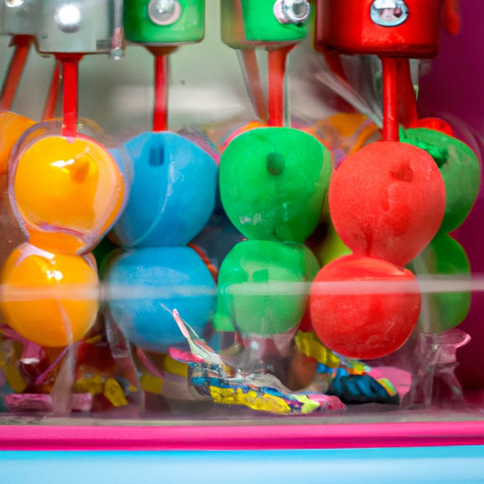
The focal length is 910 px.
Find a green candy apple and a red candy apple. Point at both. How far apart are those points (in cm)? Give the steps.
Green candy apple: pixel (451, 172), depth: about 53.9 cm
Red candy apple: pixel (388, 200), depth: about 48.8 cm
Gap in the image plane: about 5.0 cm
Depth gap = 53.9 - 48.8 = 5.1 cm
Total distance = sqrt(gap in the image plane^2 + depth gap^2) = sqrt(5.0^2 + 5.1^2) = 7.1 cm
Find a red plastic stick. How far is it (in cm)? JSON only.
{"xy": [389, 98], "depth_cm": 54.0}
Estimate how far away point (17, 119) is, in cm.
55.1
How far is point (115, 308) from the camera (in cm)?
53.0
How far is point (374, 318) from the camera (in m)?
0.482
